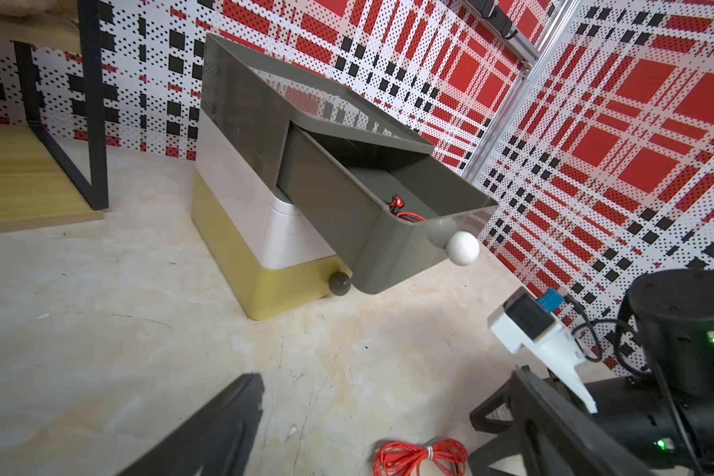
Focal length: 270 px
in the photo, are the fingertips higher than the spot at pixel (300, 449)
yes

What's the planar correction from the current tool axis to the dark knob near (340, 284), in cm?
left: 5.5; down: 11.5

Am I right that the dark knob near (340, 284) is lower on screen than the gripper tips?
no

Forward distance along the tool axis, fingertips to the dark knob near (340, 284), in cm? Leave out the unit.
21.2

